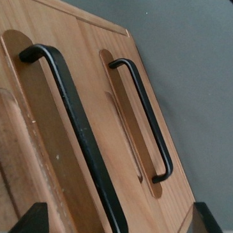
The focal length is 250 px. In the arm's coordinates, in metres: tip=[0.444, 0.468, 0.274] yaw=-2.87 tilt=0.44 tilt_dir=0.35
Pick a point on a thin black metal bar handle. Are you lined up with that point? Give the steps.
Thin black metal bar handle: at (82, 147)
Where the gripper would land: (201, 126)
Offset right in the image ≈ -0.041 m
Offset up in the image ≈ 0.029 m (measured parallel to the ground, though from here the point appears below the landing spot)
Image right, in the arm's axes = (cos(yaw), sin(yaw)) = (cos(-2.87), sin(-2.87)) = (-0.963, -0.268)
Image up, in the arm's axes = (-sin(yaw), cos(yaw)) = (0.268, -0.963)
Move = offset right * image right + offset up * image up = -0.041 * (-0.963, -0.268) + 0.029 * (0.268, -0.963) = (0.047, -0.017) m
Target = tip + move = (0.444, 0.468) + (0.047, -0.017) = (0.491, 0.451) m
Distance to move = sqrt(0.047^2 + (-0.017)^2) = 0.050 m
Lined up (within 0.02 m)? 0.050 >= 0.02, so no
